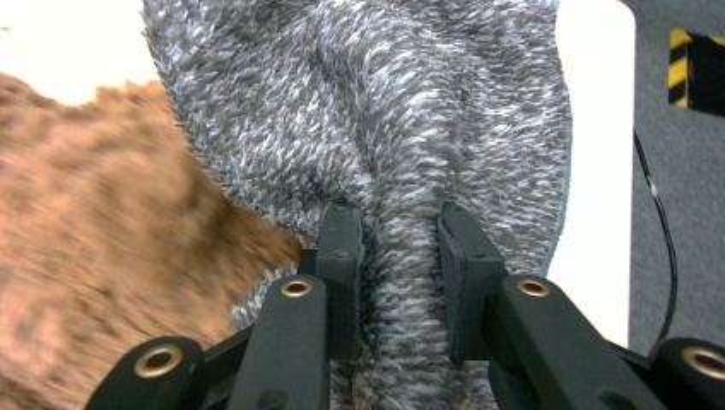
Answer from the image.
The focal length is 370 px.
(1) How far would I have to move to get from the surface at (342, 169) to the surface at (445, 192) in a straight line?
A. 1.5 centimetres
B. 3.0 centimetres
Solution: B
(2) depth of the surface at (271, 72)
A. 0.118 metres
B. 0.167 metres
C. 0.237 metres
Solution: A
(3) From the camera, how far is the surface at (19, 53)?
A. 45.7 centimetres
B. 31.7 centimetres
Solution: B
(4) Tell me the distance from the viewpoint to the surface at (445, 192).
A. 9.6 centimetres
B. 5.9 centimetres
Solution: A
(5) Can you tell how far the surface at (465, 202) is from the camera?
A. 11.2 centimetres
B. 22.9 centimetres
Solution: A
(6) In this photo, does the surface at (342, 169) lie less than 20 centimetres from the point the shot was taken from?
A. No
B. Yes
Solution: B
